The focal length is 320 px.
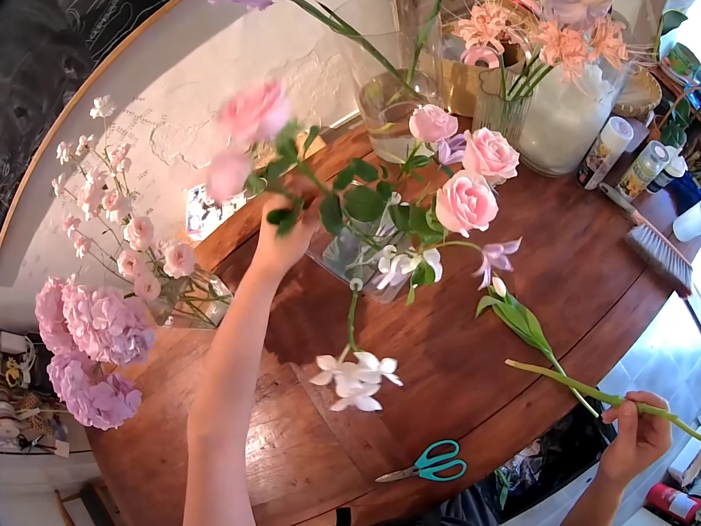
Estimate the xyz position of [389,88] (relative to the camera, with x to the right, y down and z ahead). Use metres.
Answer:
(0.085, -0.455, 0.732)

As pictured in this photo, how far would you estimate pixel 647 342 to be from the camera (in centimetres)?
98.1

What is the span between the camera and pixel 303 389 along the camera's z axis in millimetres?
676

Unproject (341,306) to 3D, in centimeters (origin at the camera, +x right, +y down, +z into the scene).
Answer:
(-2.0, 9.7, 70.8)

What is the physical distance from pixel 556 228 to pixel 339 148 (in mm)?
601

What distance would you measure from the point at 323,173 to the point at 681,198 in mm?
1044

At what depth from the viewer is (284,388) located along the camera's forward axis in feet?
2.263

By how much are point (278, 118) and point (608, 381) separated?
1655 mm

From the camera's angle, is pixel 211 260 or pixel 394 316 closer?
pixel 394 316

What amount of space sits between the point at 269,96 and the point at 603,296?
73.9 centimetres

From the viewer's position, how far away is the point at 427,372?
606 mm

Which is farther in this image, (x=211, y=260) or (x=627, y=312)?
(x=211, y=260)

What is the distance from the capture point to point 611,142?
1.477 feet

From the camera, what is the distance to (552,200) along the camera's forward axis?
2.067 ft

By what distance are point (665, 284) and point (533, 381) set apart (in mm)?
433

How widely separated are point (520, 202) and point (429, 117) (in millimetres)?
449

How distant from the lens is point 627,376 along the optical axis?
0.986 m

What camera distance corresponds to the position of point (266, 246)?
0.341m

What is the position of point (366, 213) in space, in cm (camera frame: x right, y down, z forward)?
(1.6, -4.8, 30.5)

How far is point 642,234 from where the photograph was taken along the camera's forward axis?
505 mm
